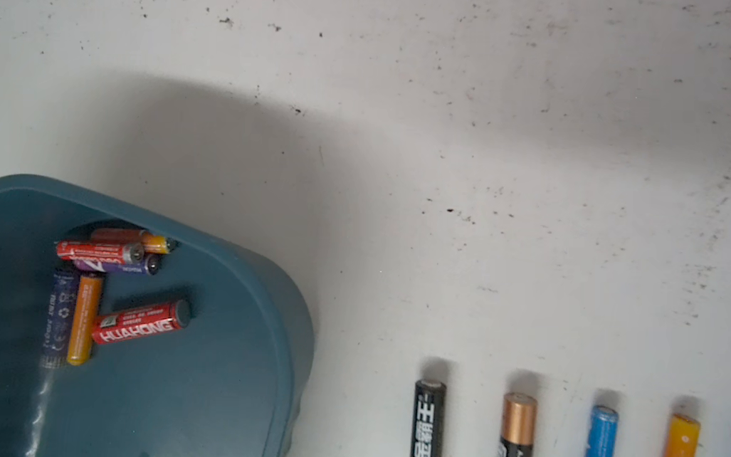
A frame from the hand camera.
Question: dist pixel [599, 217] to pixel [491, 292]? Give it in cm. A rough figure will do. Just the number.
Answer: 5

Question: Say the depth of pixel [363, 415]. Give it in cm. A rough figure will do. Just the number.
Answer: 22

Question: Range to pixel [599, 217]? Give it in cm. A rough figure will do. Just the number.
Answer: 21

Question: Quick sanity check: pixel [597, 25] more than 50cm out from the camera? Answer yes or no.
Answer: No

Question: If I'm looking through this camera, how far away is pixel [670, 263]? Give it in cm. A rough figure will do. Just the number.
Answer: 20

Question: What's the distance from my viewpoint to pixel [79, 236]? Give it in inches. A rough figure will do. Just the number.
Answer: 9

